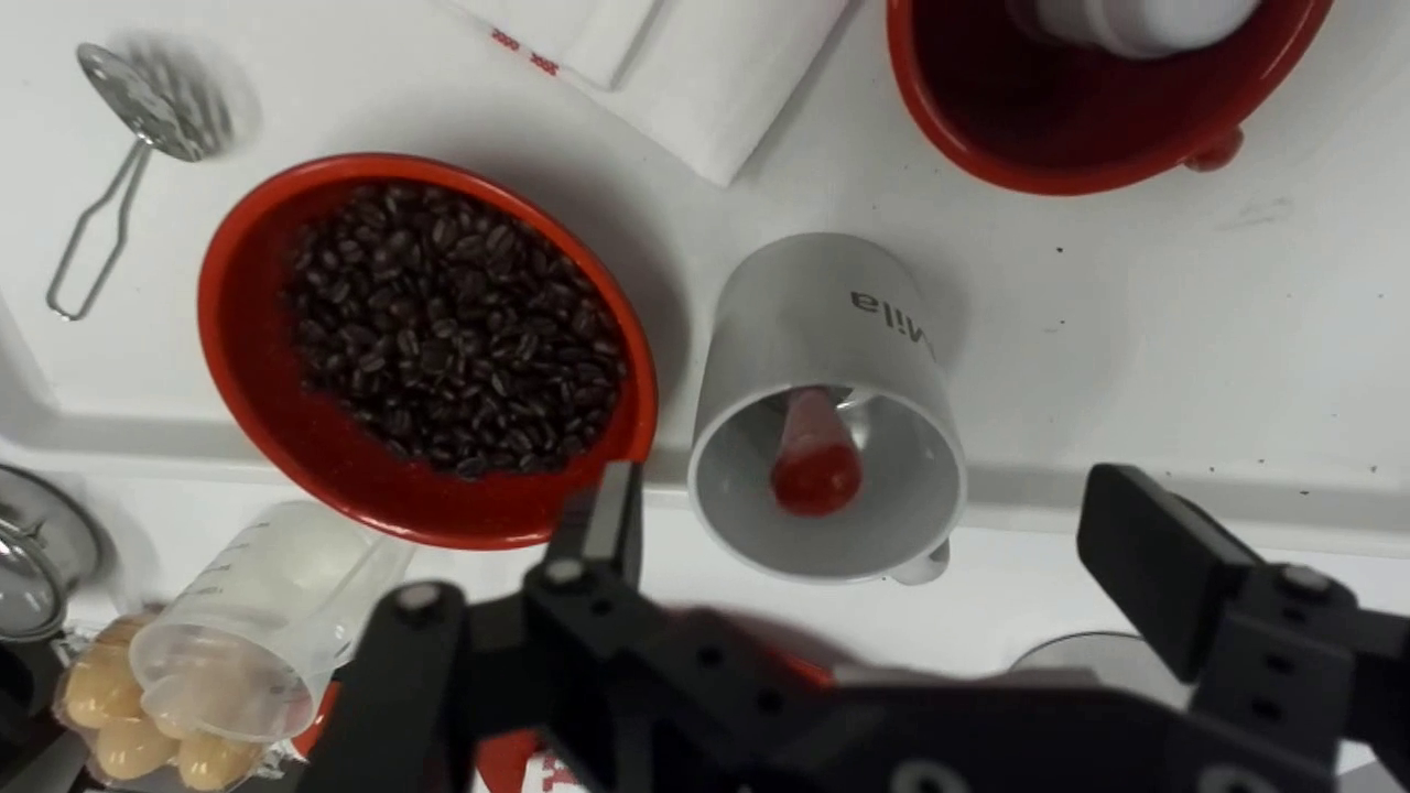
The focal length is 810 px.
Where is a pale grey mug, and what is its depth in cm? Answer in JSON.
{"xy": [816, 303], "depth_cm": 25.1}
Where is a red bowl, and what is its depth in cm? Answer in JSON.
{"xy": [247, 332], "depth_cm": 29.7}
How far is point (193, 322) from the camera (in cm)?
35.0
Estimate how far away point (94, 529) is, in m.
0.44
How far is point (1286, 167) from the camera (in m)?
0.27
